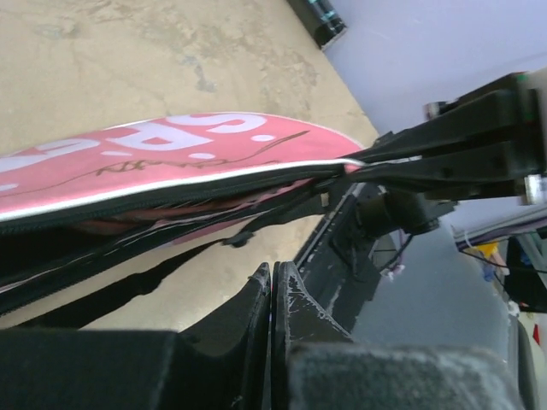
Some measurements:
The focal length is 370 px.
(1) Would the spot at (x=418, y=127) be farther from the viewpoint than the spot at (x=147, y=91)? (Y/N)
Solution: N
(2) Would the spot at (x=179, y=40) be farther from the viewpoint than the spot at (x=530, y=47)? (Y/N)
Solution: N
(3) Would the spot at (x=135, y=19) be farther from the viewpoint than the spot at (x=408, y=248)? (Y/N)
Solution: N
